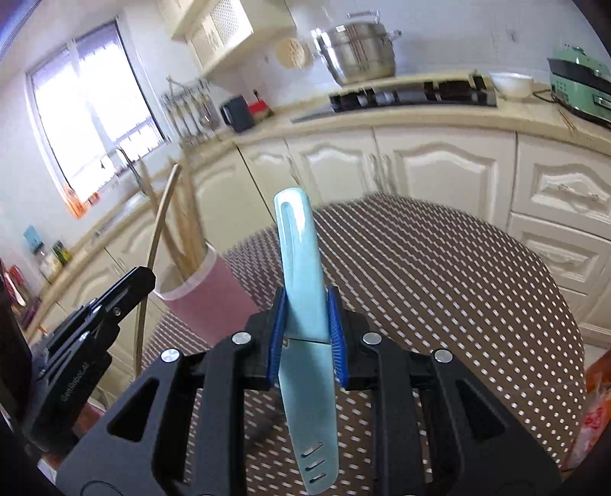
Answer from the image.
The point at [383, 324] lies at roughly 0.212m from the camera.
The point at [245, 51] lies at roughly 1.163m from the camera.
The point at [285, 95] lies at roughly 1.438m from the camera.
The point at [195, 374] lies at roughly 0.064m from the camera.
The point at [292, 361] lies at roughly 0.101m from the camera.
The point at [498, 295] lies at roughly 0.175m from the camera.
